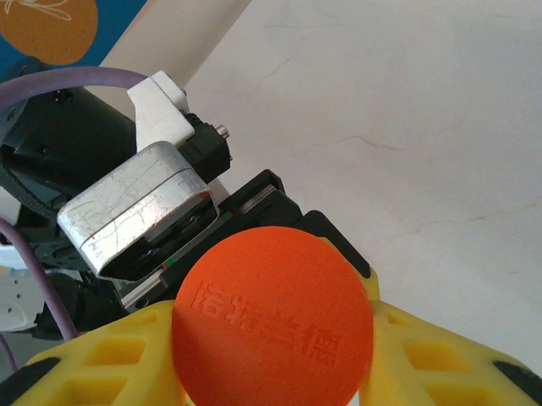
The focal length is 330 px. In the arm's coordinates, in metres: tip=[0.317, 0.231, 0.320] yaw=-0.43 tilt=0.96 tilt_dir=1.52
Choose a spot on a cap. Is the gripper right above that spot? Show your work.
Cap: at (273, 321)
Spot straight below the gripper: (274, 321)
Gap right in the image ≈ 0.009 m
Gap up in the image ≈ -0.001 m
Image right, in the arm's axes = (cos(yaw), sin(yaw)) = (cos(-0.43), sin(-0.43)) = (0.909, -0.417)
Image up, in the arm's axes = (-sin(yaw), cos(yaw)) = (0.417, 0.909)
Move = gap right × image right + gap up × image up = 0.009 × (0.909, -0.417) + (-0.001) × (0.417, 0.909) = (0.008, -0.005) m
Goal = tip + move = (0.317, 0.231) + (0.008, -0.005) = (0.325, 0.226) m
Distance to move = √(0.008² + (-0.005)²) = 0.009 m
Lined up (within 0.02 m)? 0.009 < 0.02, so yes
